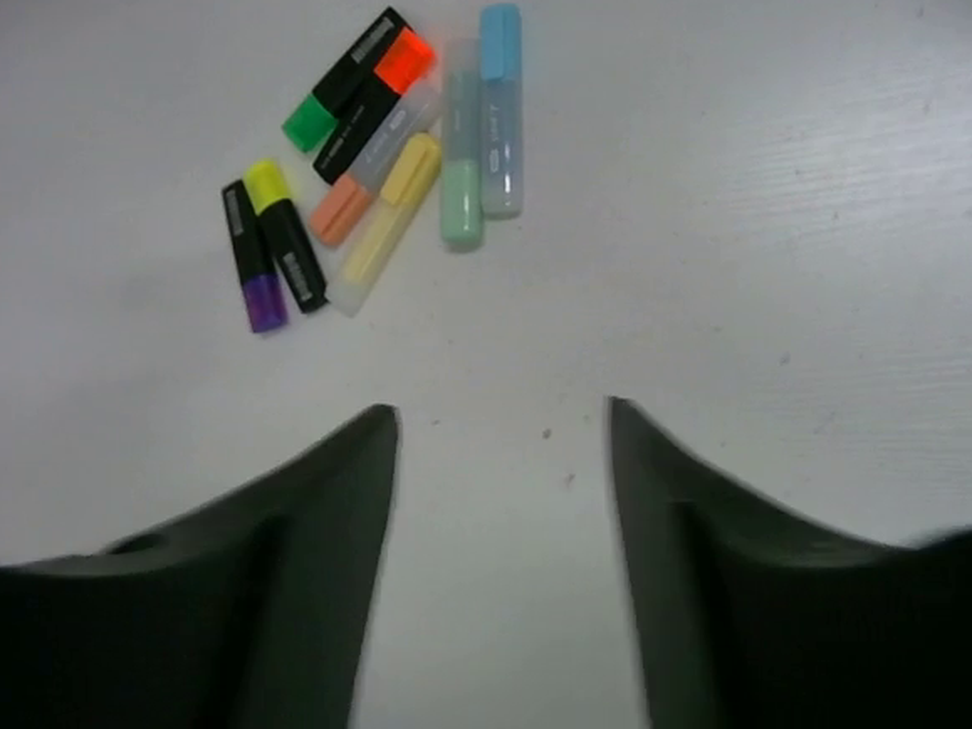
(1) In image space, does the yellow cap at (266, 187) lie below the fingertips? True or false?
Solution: False.
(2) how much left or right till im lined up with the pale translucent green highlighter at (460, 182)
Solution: 3.0 cm left, roughly.
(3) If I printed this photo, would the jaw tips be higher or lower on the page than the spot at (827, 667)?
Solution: In the photo, the jaw tips appear higher than the spot at (827, 667).
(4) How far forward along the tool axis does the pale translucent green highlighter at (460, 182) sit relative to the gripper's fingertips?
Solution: Around 22.3 cm to go.
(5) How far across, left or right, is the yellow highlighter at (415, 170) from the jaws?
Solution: 5.7 cm left, roughly.
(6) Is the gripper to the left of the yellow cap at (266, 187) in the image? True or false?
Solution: false
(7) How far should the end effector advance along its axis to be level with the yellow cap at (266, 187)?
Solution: Around 26.7 cm to go.
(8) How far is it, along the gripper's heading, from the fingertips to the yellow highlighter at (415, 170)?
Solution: About 23.8 cm.
